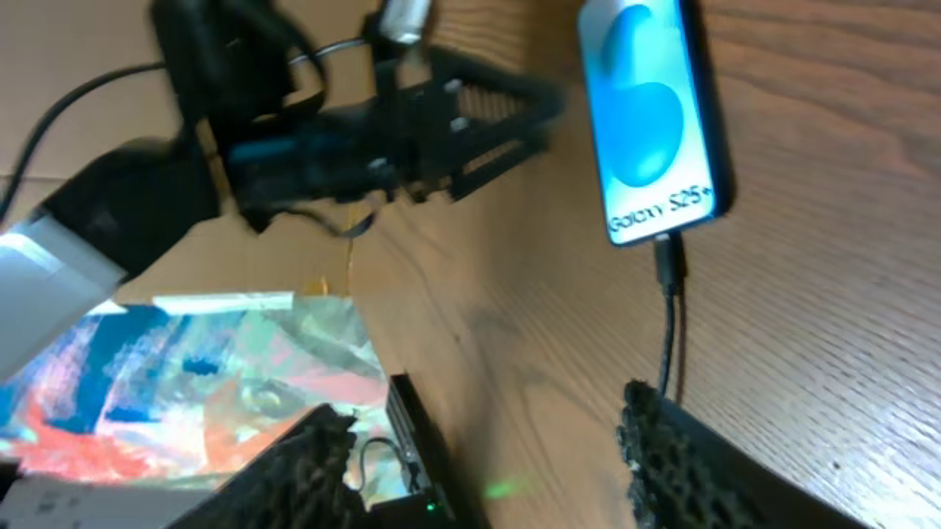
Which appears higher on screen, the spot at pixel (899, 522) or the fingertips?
The fingertips are higher in the shot.

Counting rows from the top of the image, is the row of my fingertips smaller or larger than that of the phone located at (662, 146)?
The row number is larger for the fingertips.

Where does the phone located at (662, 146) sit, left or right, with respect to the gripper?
Right, judging by the image.

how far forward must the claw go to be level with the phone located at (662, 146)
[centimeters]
17.2 cm more.

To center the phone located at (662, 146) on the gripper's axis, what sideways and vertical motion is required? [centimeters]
Move the gripper 9.8 cm right and 2.5 cm up.

